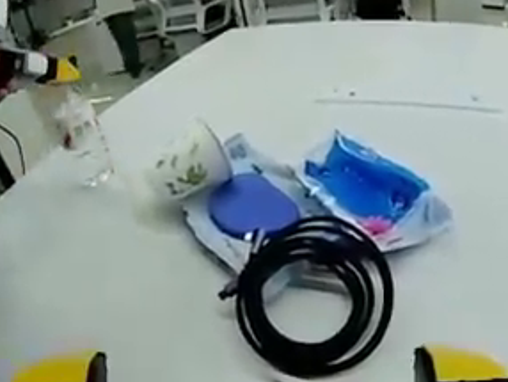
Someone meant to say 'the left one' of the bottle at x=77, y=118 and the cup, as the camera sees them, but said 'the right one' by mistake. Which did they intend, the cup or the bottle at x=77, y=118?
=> The bottle
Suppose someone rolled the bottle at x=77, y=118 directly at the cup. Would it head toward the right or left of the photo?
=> Right
